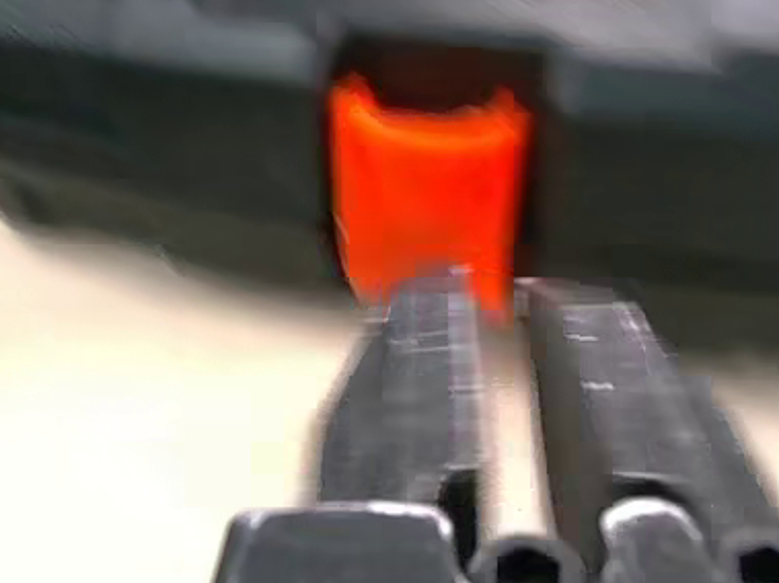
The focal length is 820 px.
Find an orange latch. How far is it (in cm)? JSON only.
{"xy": [428, 183], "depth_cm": 12.7}
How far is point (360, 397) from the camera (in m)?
0.076
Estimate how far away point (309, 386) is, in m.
0.159
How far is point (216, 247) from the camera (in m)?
0.164
